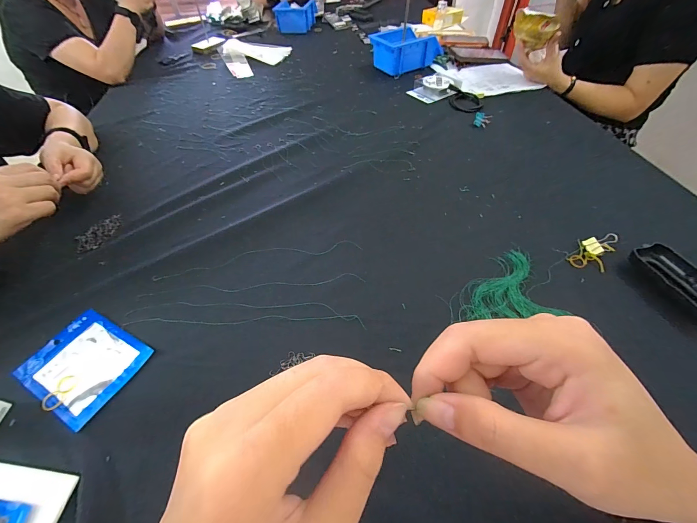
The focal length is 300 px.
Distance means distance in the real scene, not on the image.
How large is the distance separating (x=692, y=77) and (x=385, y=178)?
119.4 centimetres

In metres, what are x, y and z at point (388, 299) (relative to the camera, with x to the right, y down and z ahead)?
(0.053, 0.051, 0.395)

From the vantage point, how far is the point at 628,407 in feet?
0.35

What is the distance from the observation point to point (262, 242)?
46.5 cm

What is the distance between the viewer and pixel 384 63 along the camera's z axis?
824 millimetres

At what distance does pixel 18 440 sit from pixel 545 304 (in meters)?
0.61

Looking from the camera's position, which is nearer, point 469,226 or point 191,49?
point 469,226

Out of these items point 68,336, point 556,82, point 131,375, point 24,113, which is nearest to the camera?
point 131,375

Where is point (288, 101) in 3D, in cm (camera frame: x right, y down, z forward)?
(-15.5, -41.3, 77.2)

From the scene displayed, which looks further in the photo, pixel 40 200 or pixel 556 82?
pixel 556 82

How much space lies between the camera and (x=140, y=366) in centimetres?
35.0

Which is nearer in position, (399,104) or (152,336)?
(152,336)

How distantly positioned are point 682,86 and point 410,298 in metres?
1.32

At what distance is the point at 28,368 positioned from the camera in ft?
1.15

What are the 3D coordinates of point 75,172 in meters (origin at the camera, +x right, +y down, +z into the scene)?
(-0.427, -0.139, 0.468)

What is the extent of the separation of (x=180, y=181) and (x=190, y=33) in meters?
0.96

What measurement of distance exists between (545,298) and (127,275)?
57.1 centimetres

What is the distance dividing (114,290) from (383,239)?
0.39m

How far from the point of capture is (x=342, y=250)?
0.45 m

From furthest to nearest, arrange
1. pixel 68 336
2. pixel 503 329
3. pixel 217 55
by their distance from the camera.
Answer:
pixel 217 55, pixel 68 336, pixel 503 329

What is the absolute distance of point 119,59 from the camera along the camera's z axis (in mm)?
864

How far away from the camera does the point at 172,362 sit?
35.0 cm

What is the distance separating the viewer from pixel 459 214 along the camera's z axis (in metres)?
0.49
